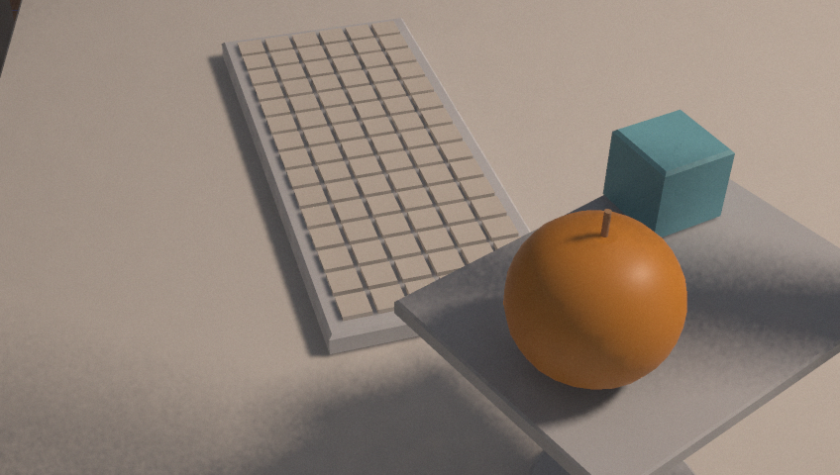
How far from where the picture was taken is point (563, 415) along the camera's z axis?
0.411 meters

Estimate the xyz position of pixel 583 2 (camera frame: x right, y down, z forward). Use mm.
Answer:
(124, -178, 901)

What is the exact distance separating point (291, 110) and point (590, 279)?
407 mm

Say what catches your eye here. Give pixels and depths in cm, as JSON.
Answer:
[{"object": "keyboard", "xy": [367, 171], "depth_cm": 70.3}]

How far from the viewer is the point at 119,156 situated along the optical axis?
738 millimetres

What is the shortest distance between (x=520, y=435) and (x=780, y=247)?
161 millimetres

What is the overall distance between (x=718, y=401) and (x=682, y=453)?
0.027m

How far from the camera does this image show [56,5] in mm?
881

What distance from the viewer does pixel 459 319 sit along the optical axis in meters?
0.446

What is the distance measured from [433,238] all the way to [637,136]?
0.653 ft

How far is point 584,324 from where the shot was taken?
384 mm

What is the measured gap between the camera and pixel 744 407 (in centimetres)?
41.6

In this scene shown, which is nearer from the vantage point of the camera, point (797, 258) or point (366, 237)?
point (797, 258)

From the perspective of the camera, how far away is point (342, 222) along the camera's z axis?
0.669 metres

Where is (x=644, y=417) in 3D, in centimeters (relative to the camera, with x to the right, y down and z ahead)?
(7.7, 6.2, 41.1)

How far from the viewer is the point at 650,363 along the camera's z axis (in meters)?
0.396
